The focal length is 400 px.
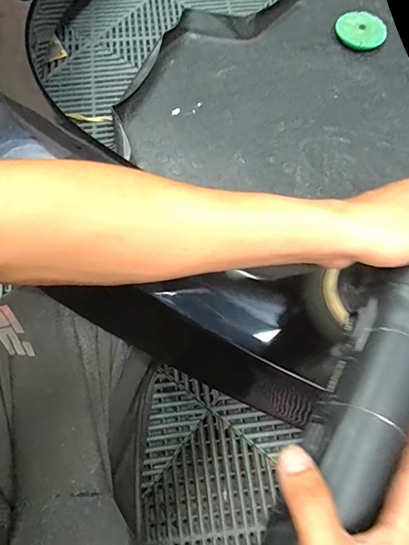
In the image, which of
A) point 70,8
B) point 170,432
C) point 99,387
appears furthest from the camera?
point 70,8

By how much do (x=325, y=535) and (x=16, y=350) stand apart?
0.340m

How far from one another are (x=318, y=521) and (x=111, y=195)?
21.2cm

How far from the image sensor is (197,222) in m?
0.262

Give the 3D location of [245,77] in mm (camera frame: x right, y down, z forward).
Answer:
(77, -363, 748)

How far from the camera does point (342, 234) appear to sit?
27.7 centimetres

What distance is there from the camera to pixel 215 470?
51.1cm

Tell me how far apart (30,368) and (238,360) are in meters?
0.352

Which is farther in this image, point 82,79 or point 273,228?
point 82,79

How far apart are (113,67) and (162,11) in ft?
0.591

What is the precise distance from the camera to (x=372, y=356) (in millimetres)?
280

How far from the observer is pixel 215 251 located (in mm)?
272

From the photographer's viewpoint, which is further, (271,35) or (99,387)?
(271,35)

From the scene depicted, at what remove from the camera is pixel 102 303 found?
72.9 cm

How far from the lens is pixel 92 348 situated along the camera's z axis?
43.5 centimetres

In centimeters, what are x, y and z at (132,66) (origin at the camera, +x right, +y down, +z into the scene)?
(-13.8, -39.4, 77.0)

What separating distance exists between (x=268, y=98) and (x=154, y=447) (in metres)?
0.607

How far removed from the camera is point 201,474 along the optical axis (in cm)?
51.0

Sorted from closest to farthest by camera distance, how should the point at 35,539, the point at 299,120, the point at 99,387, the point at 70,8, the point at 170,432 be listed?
the point at 35,539
the point at 99,387
the point at 170,432
the point at 299,120
the point at 70,8

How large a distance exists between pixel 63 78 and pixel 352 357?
72.7 centimetres

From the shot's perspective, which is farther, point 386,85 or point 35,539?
point 386,85

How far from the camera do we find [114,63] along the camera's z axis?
30.46 inches

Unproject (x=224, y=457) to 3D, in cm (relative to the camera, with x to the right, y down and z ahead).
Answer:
(2.6, 23.8, 51.6)
